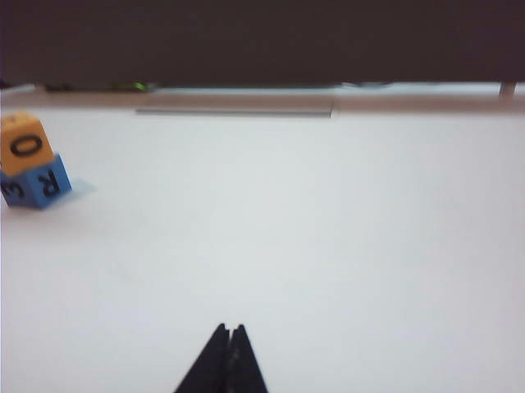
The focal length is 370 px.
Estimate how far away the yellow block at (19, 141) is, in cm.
41.6
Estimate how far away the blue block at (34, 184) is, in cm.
42.4
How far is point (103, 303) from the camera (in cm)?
29.7
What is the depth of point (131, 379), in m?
0.24
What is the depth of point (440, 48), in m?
0.65
